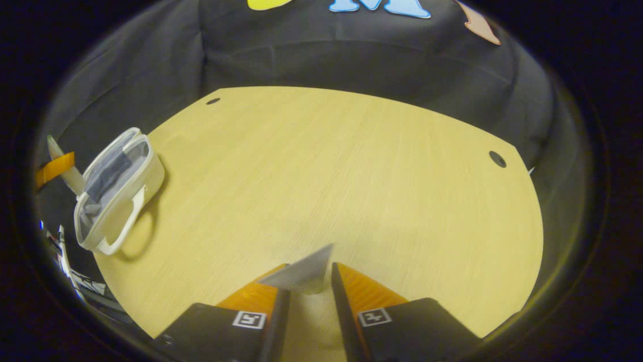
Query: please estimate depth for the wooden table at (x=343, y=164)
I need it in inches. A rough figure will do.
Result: Roughly 10 inches from the viewpoint.
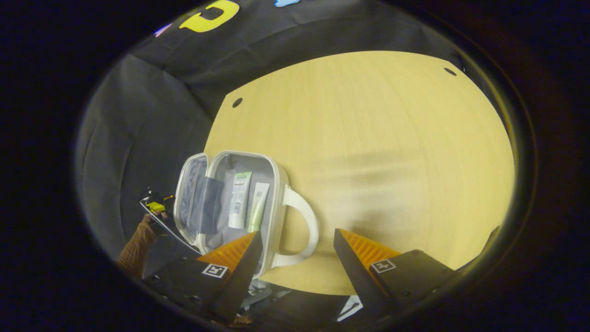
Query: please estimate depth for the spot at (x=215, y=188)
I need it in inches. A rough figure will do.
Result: Roughly 13 inches from the viewpoint.
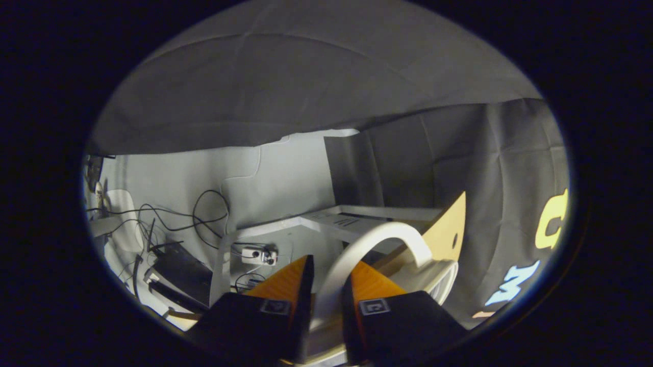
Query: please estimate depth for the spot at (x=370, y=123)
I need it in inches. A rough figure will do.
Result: Roughly 38 inches from the viewpoint.
